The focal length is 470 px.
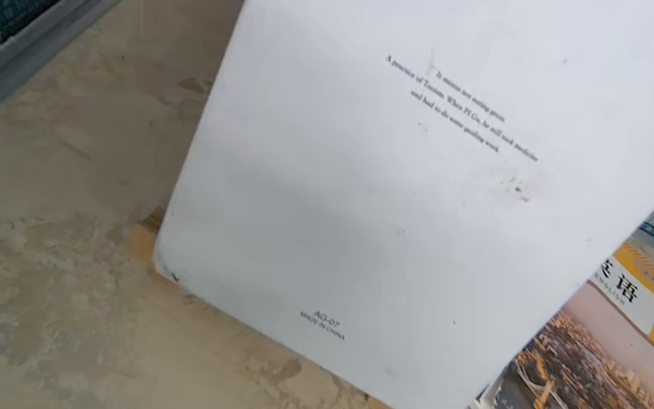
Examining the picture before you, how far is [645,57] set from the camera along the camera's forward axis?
5.93 inches

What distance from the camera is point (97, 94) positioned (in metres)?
0.36

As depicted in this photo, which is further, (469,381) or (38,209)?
(38,209)

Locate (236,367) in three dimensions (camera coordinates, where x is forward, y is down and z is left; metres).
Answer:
(0.289, 0.092, 0.053)

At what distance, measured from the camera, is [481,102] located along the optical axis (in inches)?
6.72

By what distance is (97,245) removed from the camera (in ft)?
0.99

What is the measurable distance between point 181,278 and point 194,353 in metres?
0.07

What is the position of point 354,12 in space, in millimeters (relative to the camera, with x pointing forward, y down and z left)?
(170, -64, -11)

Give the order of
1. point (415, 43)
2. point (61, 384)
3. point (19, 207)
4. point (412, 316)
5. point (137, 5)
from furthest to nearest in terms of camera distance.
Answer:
point (137, 5), point (19, 207), point (61, 384), point (412, 316), point (415, 43)

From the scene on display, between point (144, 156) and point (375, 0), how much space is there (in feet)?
0.75

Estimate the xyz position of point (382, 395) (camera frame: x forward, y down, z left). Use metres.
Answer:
(0.239, 0.093, -0.029)

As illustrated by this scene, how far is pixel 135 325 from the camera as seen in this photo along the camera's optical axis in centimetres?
28.6

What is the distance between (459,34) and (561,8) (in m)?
0.03

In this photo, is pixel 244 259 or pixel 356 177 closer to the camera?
pixel 356 177

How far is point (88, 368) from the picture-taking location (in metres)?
0.27

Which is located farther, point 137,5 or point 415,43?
point 137,5

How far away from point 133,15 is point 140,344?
10.01 inches

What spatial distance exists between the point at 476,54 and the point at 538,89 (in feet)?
0.08

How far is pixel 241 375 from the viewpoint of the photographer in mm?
288

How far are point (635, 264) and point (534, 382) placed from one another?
196mm

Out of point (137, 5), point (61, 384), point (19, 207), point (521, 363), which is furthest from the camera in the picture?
point (137, 5)

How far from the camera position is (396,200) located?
0.636 ft

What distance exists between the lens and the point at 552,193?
0.577ft
